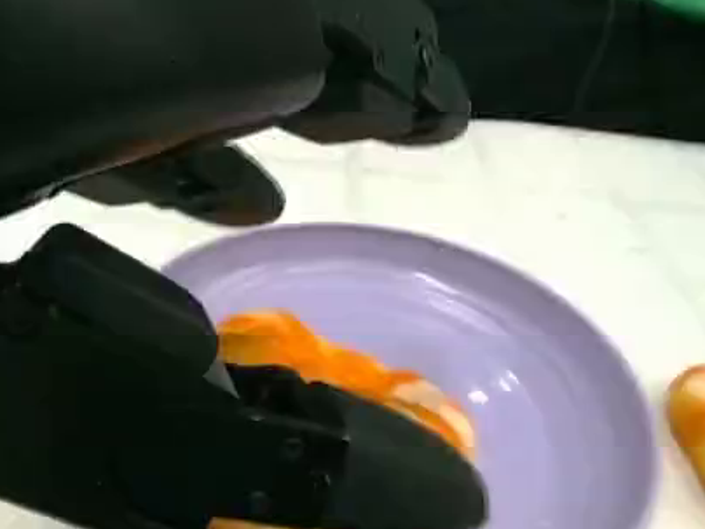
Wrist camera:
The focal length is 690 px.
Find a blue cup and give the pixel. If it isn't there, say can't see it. can't see it
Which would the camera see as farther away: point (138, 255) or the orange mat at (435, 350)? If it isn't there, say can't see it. can't see it
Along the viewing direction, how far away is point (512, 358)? 29 cm
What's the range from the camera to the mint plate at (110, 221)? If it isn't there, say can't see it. can't see it
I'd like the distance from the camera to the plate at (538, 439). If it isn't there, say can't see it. 26 cm
